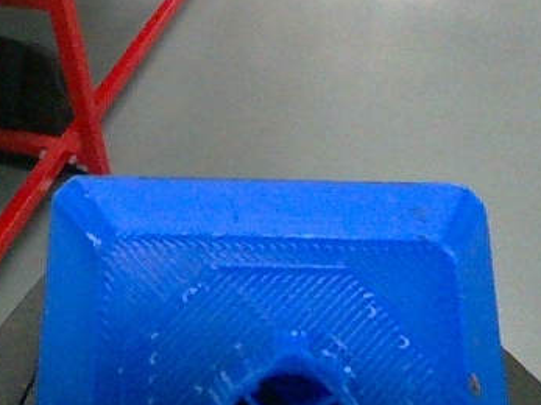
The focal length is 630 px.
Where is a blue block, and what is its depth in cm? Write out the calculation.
Location: (240, 323)
Endpoints: (42, 324), (496, 324)
Size in pixels = 496 - 42 = 454 px
Actual size ≈ 4.8 cm
Depth = focal length * actual size / size in pixels = 630 * 4.8 / 454 = 6.7 cm
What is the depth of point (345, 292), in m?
0.06
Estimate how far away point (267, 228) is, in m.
0.06
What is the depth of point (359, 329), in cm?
6.2
